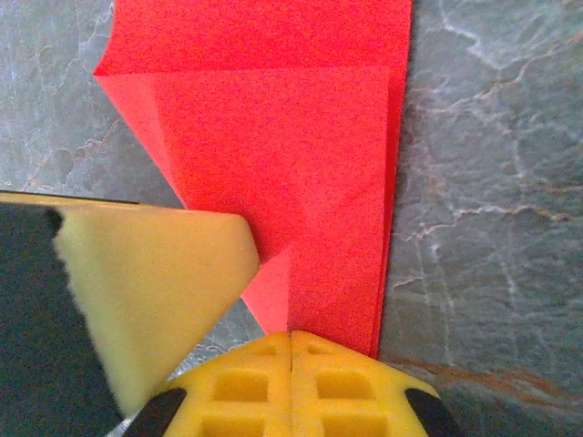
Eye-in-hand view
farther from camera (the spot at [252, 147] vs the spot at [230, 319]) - the spot at [230, 319]
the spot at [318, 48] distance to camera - 7.3 cm
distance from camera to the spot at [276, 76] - 7.7 cm
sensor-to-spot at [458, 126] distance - 6.3 cm
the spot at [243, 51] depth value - 8.2 cm
